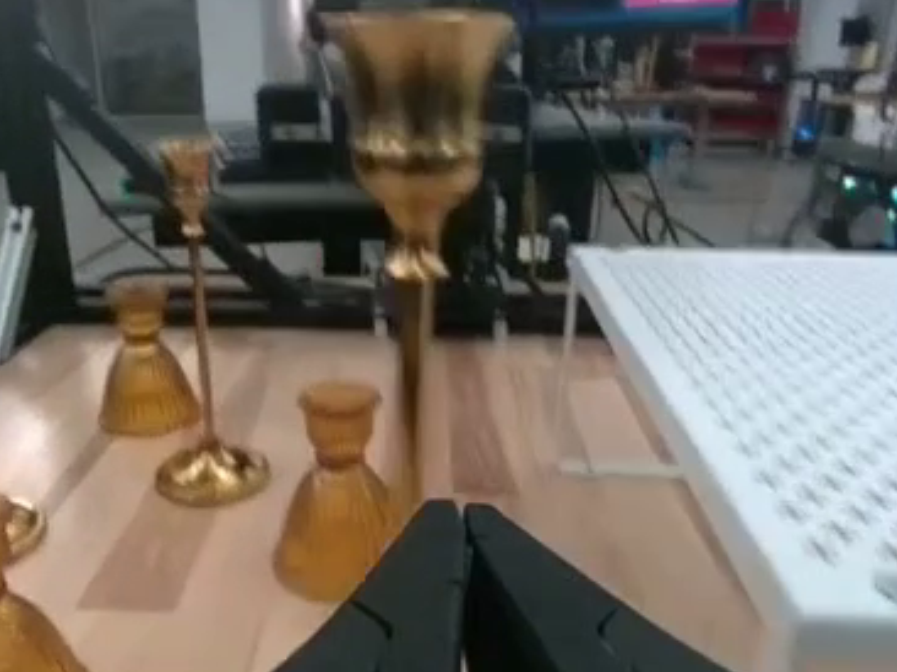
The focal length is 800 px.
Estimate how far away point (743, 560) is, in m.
0.184
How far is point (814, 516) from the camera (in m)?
0.188
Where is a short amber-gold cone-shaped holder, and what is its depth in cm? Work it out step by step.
Location: (339, 530)
Opposite edges: (327, 599), (361, 385)
Apparent span = sqrt((361 - 327)^2 + (599 - 385)^2) = 217 px
True span ≈ 10.1 cm
Distance from the camera = focal length * true span / apparent span = 800 * 10.1 / 217 = 37.2 cm
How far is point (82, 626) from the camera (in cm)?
35.3
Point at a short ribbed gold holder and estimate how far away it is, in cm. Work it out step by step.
Location: (148, 396)
Opposite edges: (148, 435), (158, 285)
Apparent span = sqrt((158 - 148)^2 + (435 - 285)^2) = 150 px
True span ≈ 9.9 cm
Distance from the camera = focal length * true span / apparent span = 800 * 9.9 / 150 = 52.8 cm
